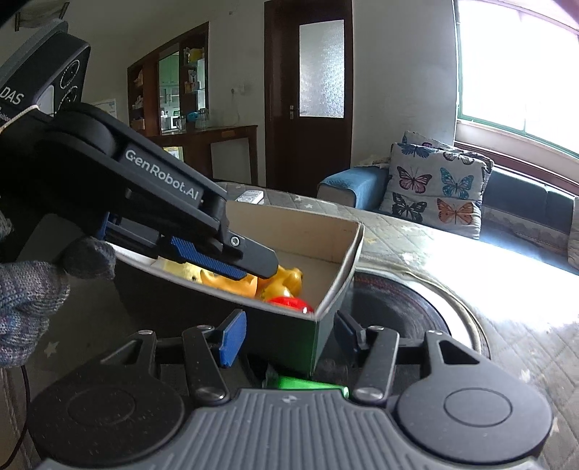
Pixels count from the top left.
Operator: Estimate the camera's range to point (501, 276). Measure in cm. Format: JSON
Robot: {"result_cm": 33.2}
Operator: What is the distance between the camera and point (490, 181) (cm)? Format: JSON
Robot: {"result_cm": 126.4}
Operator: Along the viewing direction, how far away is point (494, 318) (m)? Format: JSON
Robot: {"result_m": 0.254}
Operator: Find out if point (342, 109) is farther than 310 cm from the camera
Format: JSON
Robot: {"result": false}
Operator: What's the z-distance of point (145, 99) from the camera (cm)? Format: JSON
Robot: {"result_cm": 318.2}
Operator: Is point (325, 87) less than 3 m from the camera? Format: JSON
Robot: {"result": true}
